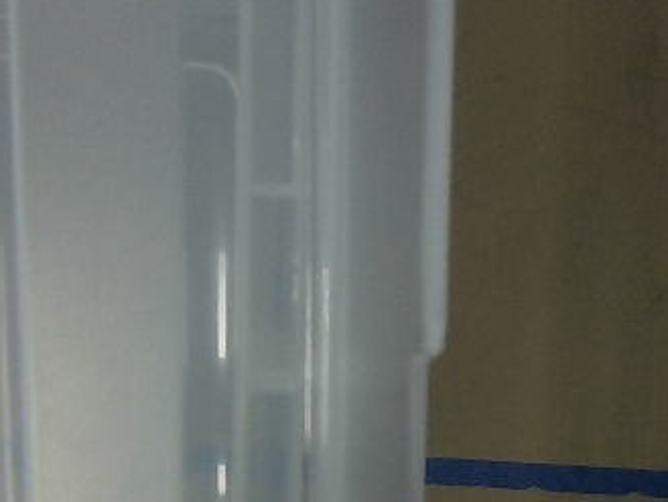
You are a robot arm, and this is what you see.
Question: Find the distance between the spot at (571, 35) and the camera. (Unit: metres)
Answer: 0.304 metres

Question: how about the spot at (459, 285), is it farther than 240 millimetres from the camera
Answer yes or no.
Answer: yes

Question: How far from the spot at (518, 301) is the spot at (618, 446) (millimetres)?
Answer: 62 millimetres

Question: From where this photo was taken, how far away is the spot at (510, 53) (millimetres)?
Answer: 306 millimetres

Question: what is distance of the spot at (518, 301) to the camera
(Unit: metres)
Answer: 0.314 metres

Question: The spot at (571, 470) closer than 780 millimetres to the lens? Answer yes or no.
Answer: yes

